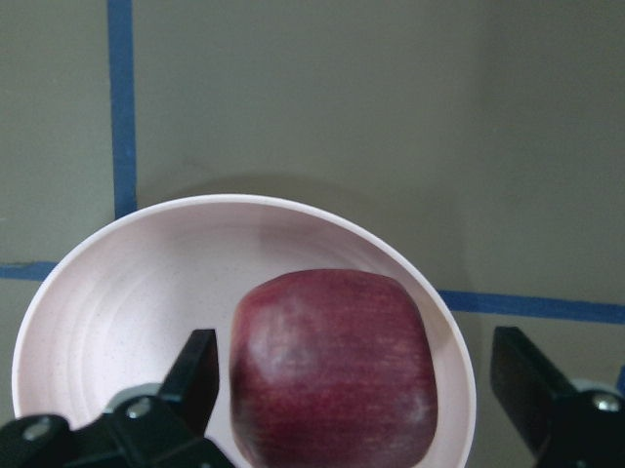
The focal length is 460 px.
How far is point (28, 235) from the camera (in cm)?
20.6
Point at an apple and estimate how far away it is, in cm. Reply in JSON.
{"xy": [333, 384], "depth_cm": 13.3}
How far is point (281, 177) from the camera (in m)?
0.197
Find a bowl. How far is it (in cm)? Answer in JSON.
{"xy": [166, 272], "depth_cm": 20.2}
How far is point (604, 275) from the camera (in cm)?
20.7
